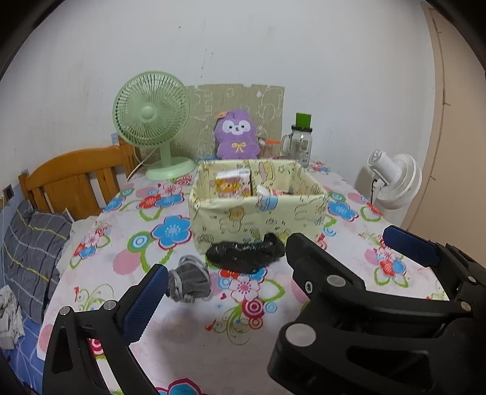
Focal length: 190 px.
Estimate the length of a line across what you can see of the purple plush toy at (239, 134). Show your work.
True size: about 14.0 cm
Endpoints: (214, 136), (256, 133)
Size in pixels = sqrt((256 - 214)^2 + (136 - 133)^2) = 42 px
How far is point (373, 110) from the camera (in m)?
0.644
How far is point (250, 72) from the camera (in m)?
0.539
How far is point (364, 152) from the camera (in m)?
0.767
